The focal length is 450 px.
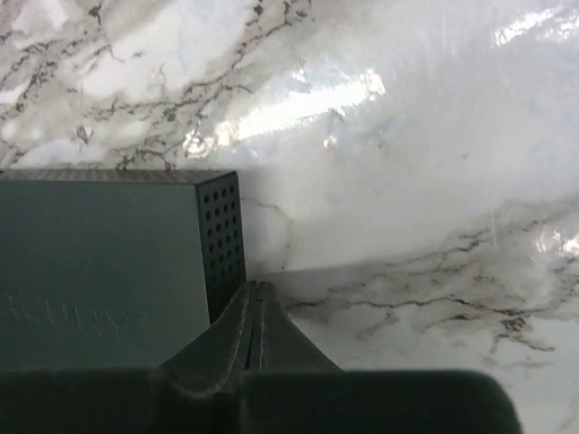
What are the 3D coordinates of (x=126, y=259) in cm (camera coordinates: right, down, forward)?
(-5.2, 1.4, 13.9)

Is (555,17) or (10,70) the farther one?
(10,70)

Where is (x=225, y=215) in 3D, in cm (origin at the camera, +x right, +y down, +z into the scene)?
(-2.0, 0.0, 13.9)

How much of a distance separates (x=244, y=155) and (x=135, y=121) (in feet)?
0.143

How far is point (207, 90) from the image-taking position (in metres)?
0.141

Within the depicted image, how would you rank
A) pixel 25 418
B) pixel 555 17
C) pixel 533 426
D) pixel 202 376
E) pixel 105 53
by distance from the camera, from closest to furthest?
pixel 25 418 < pixel 202 376 < pixel 555 17 < pixel 533 426 < pixel 105 53

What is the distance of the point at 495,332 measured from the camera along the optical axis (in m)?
0.125

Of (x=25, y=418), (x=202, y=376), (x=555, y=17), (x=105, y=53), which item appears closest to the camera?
(x=25, y=418)

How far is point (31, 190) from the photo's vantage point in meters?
0.147

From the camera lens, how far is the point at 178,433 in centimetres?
4.1

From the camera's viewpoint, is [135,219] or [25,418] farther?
[135,219]

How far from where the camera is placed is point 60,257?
0.490 feet

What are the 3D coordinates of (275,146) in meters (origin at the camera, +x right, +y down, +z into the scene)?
(-0.004, -0.021, 0.137)

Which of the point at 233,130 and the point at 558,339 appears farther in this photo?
the point at 233,130

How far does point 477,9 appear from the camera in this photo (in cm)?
10.9

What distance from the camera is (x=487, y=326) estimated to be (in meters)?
0.126

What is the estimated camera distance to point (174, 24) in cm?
13.9

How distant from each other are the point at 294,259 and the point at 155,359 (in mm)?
58

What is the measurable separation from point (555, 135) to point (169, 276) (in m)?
0.111

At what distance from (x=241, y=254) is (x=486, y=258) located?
0.075m

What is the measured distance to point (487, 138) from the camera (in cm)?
11.5

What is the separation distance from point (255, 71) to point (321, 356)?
87 millimetres

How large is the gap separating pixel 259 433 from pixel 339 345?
0.120 meters
